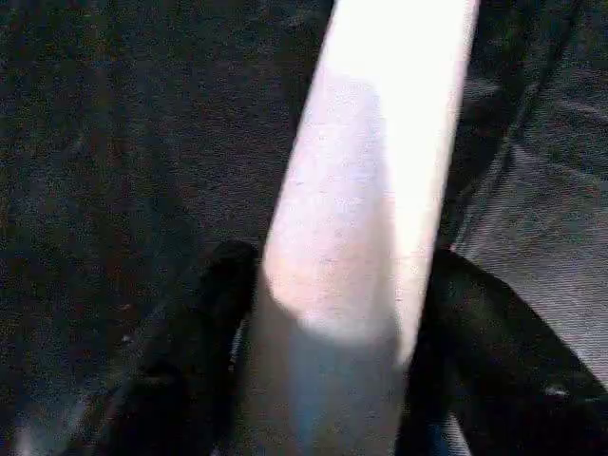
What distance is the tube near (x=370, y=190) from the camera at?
The tube near (x=370, y=190) is at a depth of 8.2 cm.
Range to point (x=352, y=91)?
The scene depth at point (x=352, y=91) is 8.8 cm.
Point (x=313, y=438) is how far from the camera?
The estimated depth of point (x=313, y=438) from the camera is 7.3 cm.
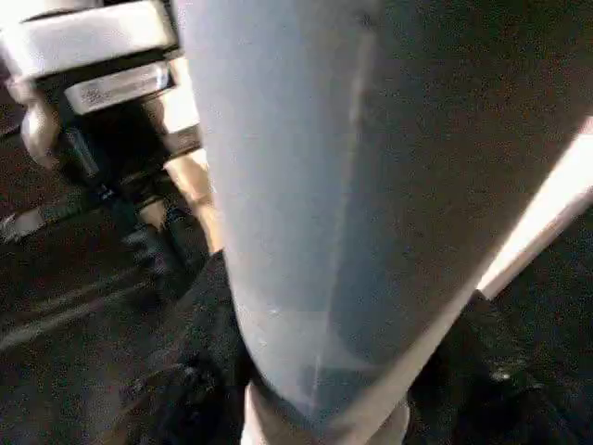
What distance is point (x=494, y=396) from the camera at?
Point (x=494, y=396) is at a depth of 6.5 cm.
